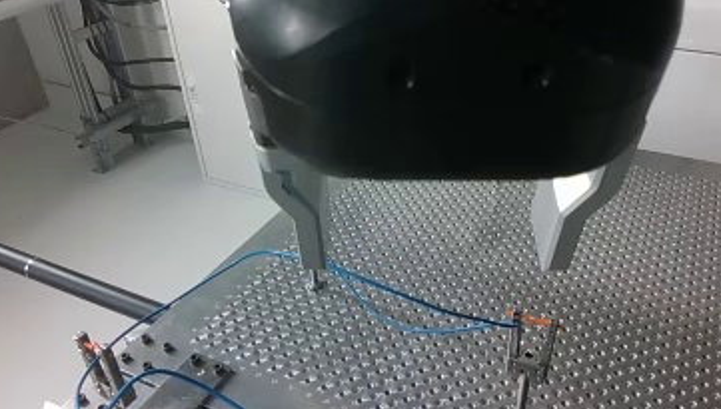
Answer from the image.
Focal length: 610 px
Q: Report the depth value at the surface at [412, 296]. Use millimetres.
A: 709 millimetres.
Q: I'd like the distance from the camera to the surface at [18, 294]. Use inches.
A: 74 inches.
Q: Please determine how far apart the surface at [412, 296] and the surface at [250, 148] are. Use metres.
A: 1.47 metres.
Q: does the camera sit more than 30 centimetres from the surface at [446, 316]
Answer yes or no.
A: Yes.
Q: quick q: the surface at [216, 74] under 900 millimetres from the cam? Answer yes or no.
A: No.
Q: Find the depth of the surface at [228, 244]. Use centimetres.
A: 197 centimetres.
